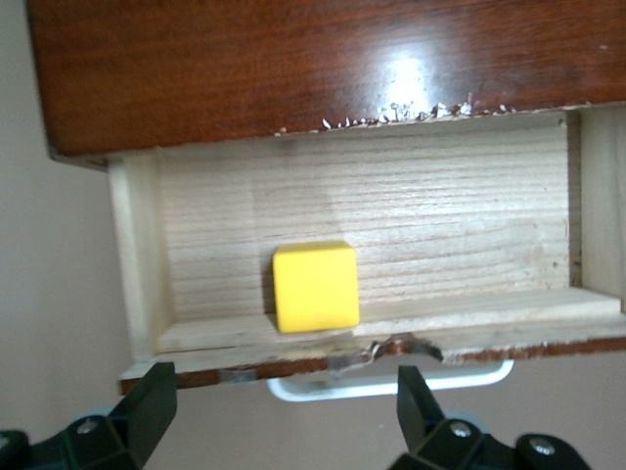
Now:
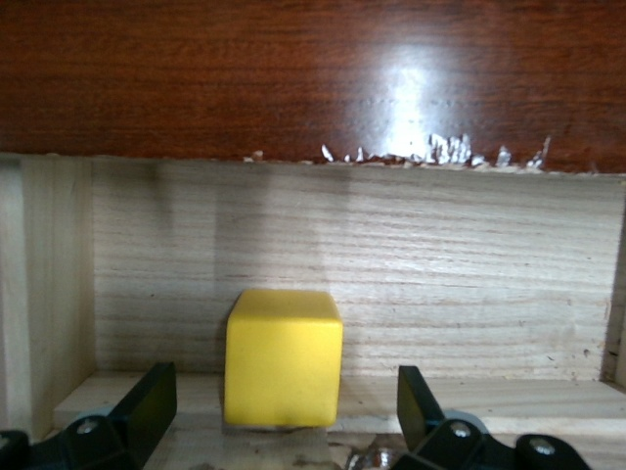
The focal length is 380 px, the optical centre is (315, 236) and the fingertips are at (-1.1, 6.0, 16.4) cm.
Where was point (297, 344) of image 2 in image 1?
[324, 267]
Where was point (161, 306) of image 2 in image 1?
[220, 266]
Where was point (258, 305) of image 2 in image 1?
[292, 248]
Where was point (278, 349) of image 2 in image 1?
[310, 272]
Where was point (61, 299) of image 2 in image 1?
[153, 260]
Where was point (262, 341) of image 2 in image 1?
[298, 268]
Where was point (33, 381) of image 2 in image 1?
[144, 314]
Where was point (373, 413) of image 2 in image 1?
[387, 319]
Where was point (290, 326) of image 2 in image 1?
[316, 255]
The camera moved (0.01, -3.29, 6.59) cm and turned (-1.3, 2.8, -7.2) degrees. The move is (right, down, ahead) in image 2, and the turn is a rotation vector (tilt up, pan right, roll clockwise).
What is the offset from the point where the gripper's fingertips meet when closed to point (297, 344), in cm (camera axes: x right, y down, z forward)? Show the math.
Same point in image 1: (324, 267)
Lens distortion: small
With the camera's turn undone = (324, 267) rotated by (1.3, -2.8, 7.2) degrees = (302, 258)
Parallax in y = 258 - 344 = -86 px
Pixels from centre = 258 - 236 = 22 px
Depth = (focal length * move down - pixels from centre * move ahead) / parallax = (380 * (-3.29) - 22 * 6.59) / (-86) = (-1250.2 - 144.98) / (-86) = -1395.18 / (-86) = 16.2 cm
Right of the camera = (x - centre x) * depth / focal length = (297 - 315) * 16.2 / 380 = -0.8 cm
Down from the camera = (y - centre y) * depth / focal length = (344 - 236) * 16.2 / 380 = 4.6 cm
Offset = (right, down, depth) - fingertips = (-0.8, 4.6, 16.2) - (-1.1, 6.0, 16.4) = (0.3, -1.4, -0.2) cm
Would closing now pinch that exact spot? maybe
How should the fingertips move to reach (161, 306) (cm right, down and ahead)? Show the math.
Same point in image 1: (220, 266)
Lens distortion: small
With the camera's turn undone = (220, 266) rotated by (1.3, -2.8, 7.2) degrees = (198, 244)
Parallax in y = 244 - 306 = -62 px
Pixels from centre = 244 - 236 = 8 px
Depth = (focal length * move down - pixels from centre * move ahead) / parallax = (380 * (-3.29) - 8 * 6.59) / (-62) = (-1250.2 - 52.72) / (-62) = -1302.92 / (-62) = 21.0 cm
Right of the camera = (x - centre x) * depth / focal length = (161 - 315) * 21.0 / 380 = -8.5 cm
Down from the camera = (y - centre y) * depth / focal length = (306 - 236) * 21.0 / 380 = 3.9 cm
Offset = (right, down, depth) - fingertips = (-8.5, 3.9, 21.0) - (-1.1, 6.0, 16.4) = (-7.4, -2.1, 4.6) cm
Would closing now pinch that exact spot? no
